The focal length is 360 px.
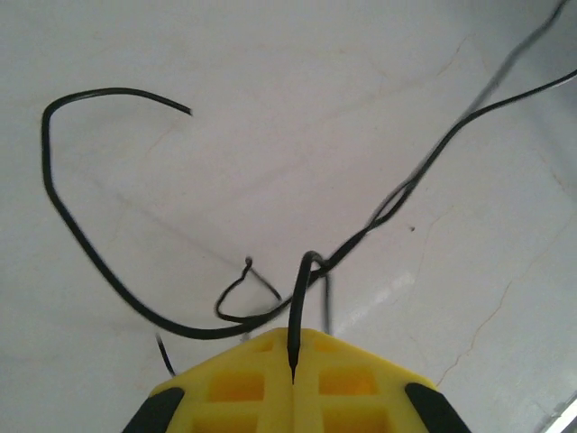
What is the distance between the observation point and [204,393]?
63mm

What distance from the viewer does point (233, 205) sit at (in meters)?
0.169

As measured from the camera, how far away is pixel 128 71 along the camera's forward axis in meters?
0.160

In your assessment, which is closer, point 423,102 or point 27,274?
point 27,274

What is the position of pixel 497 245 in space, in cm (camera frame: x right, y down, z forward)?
(12.6, 1.8, 21.3)

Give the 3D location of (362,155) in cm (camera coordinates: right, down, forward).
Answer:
(4.0, -3.2, 19.1)

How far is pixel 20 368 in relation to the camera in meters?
0.140

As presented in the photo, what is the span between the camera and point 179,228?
0.162 metres

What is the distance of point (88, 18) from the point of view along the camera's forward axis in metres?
0.157

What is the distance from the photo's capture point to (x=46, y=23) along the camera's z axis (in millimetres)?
152

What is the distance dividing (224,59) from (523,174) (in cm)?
19.4

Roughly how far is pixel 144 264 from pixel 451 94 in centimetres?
19.5

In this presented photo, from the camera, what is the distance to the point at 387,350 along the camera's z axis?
0.614 ft

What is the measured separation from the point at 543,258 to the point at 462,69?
5.10 inches

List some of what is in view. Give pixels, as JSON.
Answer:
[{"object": "cables", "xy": [297, 307]}]

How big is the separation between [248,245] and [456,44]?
0.580 ft

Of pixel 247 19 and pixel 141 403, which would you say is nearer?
pixel 141 403

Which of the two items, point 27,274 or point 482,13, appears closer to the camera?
point 27,274
